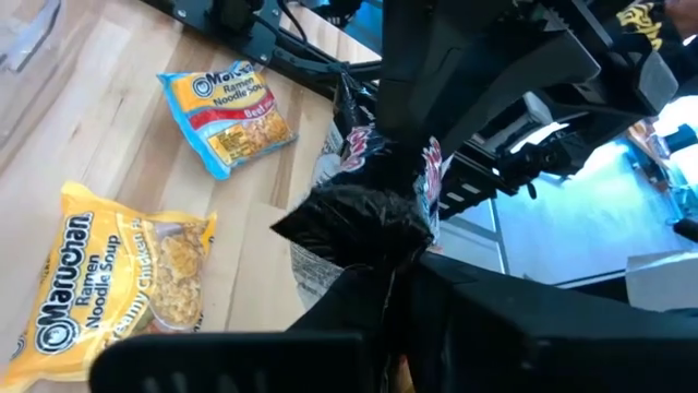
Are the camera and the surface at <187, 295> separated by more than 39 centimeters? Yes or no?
no

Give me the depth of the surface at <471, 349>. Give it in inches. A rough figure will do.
2 inches from the camera.

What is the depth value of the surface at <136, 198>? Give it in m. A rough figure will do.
Approximately 0.33 meters.

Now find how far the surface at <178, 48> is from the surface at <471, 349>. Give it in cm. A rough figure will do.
I get 50 centimeters.

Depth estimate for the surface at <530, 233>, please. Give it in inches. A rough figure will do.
The surface at <530, 233> sits about 96 inches away.

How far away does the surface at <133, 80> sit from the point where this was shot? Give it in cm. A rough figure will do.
I'd say 38 centimeters.

